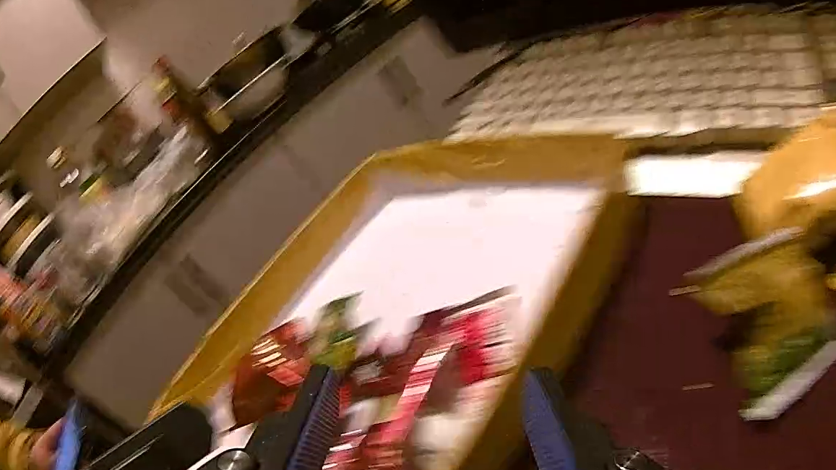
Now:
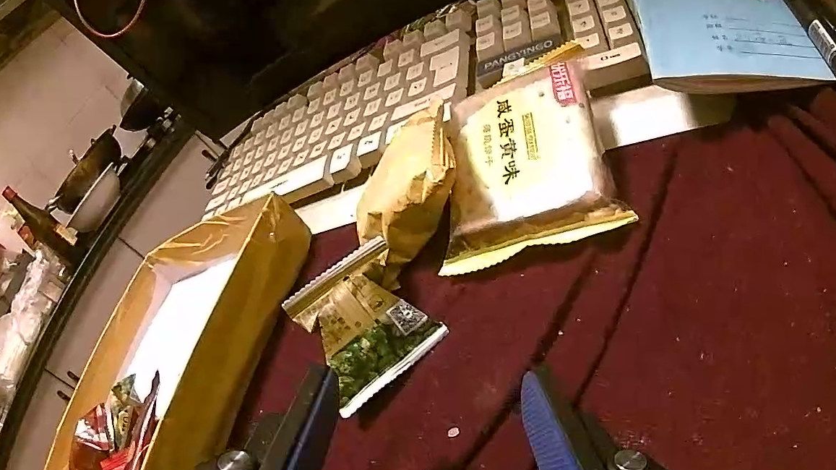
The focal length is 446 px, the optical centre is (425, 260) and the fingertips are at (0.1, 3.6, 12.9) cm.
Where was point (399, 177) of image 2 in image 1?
[825, 174]
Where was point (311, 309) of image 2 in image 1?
[728, 286]
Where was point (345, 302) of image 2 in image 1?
[792, 292]
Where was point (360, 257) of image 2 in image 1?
[777, 243]
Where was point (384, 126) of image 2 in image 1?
[744, 105]
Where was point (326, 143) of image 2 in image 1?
[661, 98]
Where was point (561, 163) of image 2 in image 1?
out of view
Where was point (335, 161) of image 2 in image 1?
[684, 122]
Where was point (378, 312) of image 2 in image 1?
[819, 309]
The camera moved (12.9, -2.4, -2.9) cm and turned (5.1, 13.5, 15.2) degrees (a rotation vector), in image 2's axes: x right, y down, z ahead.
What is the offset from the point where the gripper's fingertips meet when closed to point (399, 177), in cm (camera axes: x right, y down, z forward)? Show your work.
In image 1: (825, 174)
Lens distortion: too large to triangulate
Depth by eye ≈ 18.5 cm
Right of the camera = (x - centre x) * depth / focal length = (399 - 425) * 18.5 / 446 = -1.1 cm
Down from the camera = (y - centre y) * depth / focal length = (177 - 260) * 18.5 / 446 = -3.4 cm
From the fingertips = (right, down, depth) - fingertips = (-1.1, -3.4, 18.5) - (0.1, 3.6, 12.9) = (-1.2, -7.0, 5.6) cm
Would the fingertips close on that exact spot? no
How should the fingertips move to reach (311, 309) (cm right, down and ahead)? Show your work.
In image 1: (728, 286)
Lens distortion: too large to triangulate
Depth by eye ≈ 18.8 cm
Right of the camera = (x - centre x) * depth / focal length = (311 - 425) * 18.8 / 446 = -4.8 cm
Down from the camera = (y - centre y) * depth / focal length = (309 - 260) * 18.8 / 446 = 2.1 cm
From the fingertips = (right, down, depth) - fingertips = (-4.8, 2.1, 18.8) - (0.1, 3.6, 12.9) = (-4.9, -1.5, 5.9) cm
Would the fingertips close on that exact spot? no
